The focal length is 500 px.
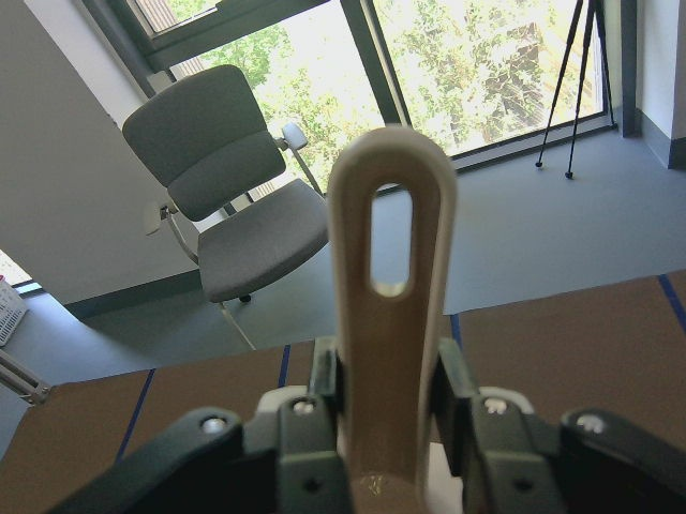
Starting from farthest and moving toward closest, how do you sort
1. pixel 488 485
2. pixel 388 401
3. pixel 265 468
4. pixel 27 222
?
pixel 27 222 > pixel 388 401 > pixel 265 468 > pixel 488 485

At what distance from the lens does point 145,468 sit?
85 mm

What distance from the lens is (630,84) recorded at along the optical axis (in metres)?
1.891

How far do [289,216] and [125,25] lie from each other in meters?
0.977

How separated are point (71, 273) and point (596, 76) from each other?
7.785 ft

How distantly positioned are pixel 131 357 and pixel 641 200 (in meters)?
2.023

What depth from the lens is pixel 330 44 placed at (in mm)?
1952

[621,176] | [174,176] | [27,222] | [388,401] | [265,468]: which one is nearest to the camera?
[265,468]

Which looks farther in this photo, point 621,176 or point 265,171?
point 621,176

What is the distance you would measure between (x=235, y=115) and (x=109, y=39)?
64.1 centimetres

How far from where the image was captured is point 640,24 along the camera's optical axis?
1.714 m

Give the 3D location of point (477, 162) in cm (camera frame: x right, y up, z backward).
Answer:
(57.5, 41.3, -219.7)

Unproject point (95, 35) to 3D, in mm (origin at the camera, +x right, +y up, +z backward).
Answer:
(-846, 739, -1660)

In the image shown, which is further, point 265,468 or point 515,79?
point 515,79

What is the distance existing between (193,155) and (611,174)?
148.4cm

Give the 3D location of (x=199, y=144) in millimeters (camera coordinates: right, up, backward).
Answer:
(-436, 329, -1465)

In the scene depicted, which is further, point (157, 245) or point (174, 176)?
point (157, 245)

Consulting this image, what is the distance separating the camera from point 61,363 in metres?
2.219

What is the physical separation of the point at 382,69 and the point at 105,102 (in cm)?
102.4

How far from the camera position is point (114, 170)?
5.794 ft

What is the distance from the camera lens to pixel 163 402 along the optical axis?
0.706 meters

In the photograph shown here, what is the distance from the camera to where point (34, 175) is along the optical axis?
181.0 cm

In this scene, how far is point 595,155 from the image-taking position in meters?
1.963
